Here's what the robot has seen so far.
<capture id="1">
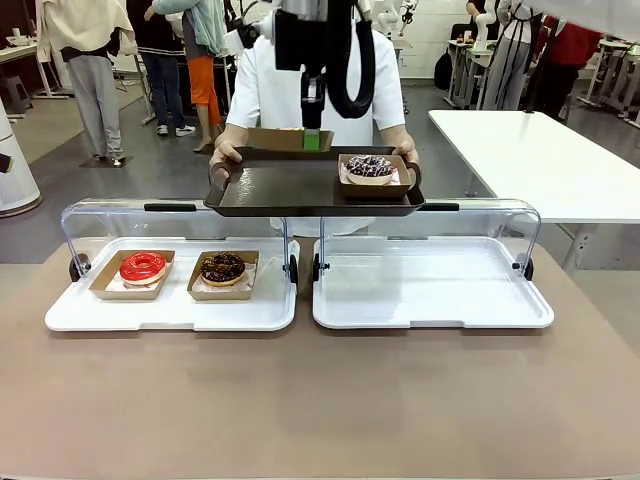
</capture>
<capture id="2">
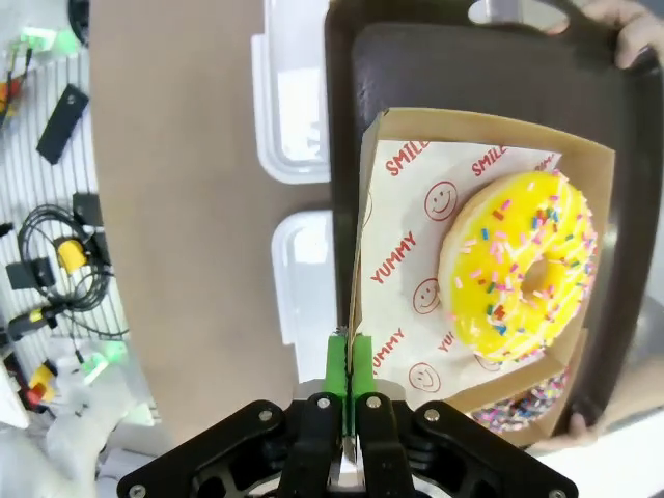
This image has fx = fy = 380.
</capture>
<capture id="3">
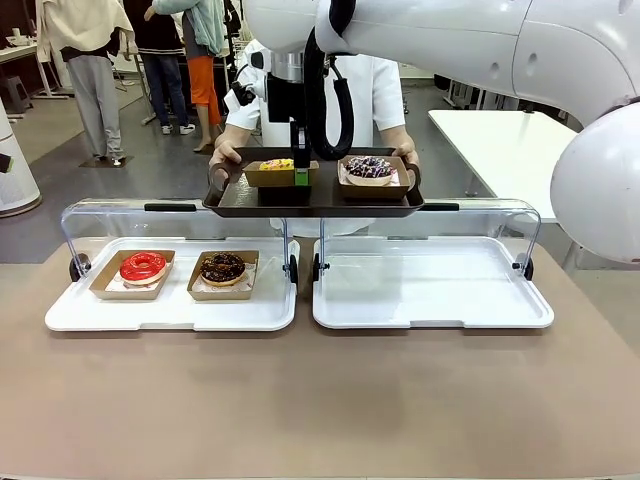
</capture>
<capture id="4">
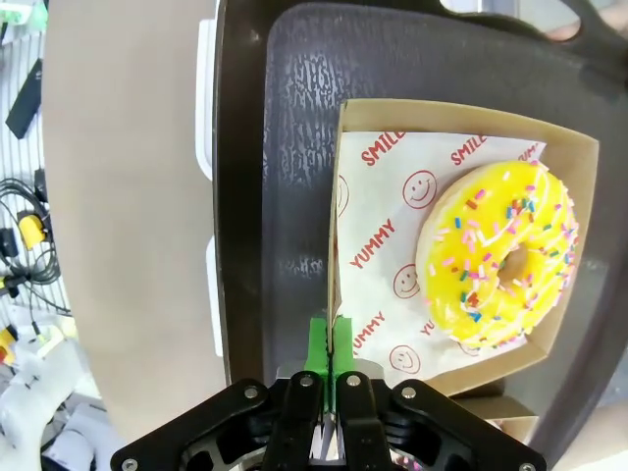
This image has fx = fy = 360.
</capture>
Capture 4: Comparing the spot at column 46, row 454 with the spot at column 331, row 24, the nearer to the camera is the spot at column 331, row 24.
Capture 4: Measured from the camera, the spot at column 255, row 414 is 9.5 cm away.
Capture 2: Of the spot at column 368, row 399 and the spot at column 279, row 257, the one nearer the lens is the spot at column 368, row 399.
